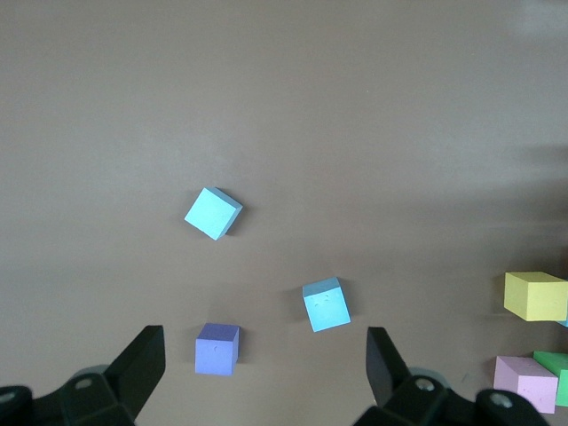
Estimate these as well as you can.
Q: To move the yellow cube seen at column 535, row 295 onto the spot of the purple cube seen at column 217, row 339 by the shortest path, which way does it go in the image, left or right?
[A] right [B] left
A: B
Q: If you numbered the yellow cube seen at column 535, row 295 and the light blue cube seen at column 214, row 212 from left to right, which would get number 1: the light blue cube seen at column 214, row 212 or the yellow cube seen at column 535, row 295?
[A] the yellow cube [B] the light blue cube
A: B
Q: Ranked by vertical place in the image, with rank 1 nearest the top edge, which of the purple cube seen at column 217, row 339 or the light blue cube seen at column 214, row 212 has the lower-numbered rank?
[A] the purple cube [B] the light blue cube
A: B
